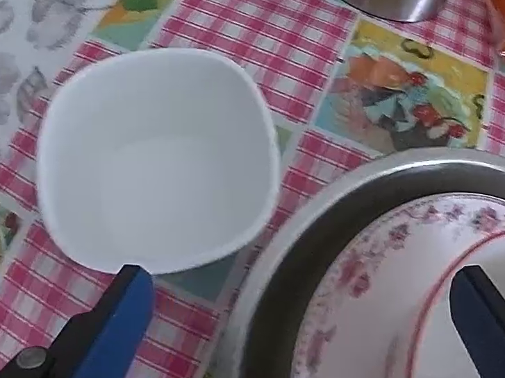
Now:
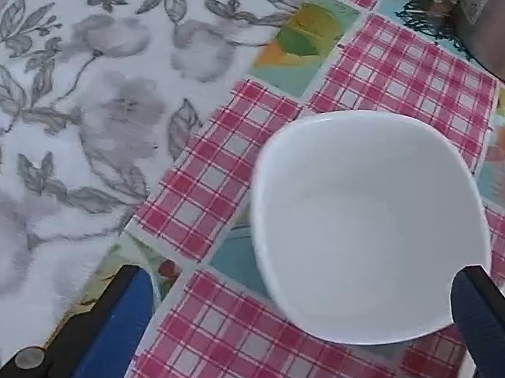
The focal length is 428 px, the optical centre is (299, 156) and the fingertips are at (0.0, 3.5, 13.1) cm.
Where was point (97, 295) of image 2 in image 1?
out of view
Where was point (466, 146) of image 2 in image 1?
[306, 79]
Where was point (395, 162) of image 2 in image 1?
[191, 98]
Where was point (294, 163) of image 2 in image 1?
[85, 108]
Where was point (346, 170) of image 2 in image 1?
[144, 110]
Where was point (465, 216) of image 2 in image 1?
[256, 143]
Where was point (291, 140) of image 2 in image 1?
[80, 85]
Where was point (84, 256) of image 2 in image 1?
out of view
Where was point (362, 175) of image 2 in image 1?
[161, 114]
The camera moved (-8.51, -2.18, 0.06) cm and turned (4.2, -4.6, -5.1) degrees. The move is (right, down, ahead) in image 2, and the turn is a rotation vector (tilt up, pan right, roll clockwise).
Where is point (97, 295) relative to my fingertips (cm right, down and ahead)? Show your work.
Same point in image 1: out of view, so can't triangulate
Estimated depth ≈ 20.5 cm
Right of the camera ≈ -10.9 cm
Down from the camera ≈ 7.6 cm
Offset = (right, down, depth) − fingertips = (-10.9, 7.6, 20.5) − (0.0, 3.5, 13.1) = (-10.9, 4.1, 7.4) cm
If I closed now, would that point be between the fingertips? no
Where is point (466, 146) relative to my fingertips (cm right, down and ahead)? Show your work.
Same point in image 1: (306, 79)
Lens distortion: too large to triangulate
Estimated depth ≈ 28.5 cm
Right of the camera ≈ 11.8 cm
Down from the camera ≈ -0.7 cm
Offset = (right, down, depth) − fingertips = (11.8, -0.7, 28.5) − (0.0, 3.5, 13.1) = (11.8, -4.2, 15.4) cm
If I closed now, would that point be between the fingertips? no
